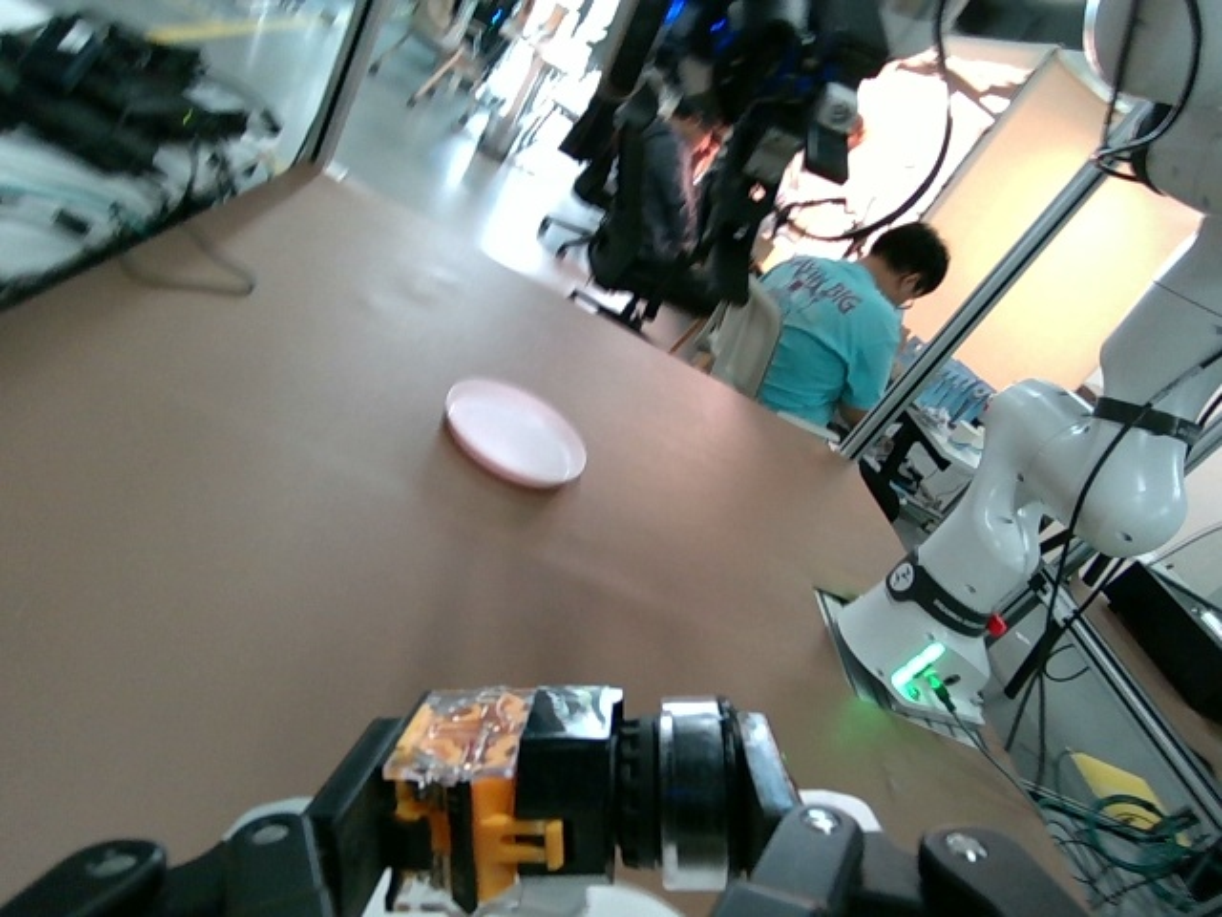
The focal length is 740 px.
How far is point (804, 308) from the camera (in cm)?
189.8
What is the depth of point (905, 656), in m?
0.933
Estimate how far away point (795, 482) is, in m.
1.307
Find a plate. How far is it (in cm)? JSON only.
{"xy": [506, 428], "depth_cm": 91.4}
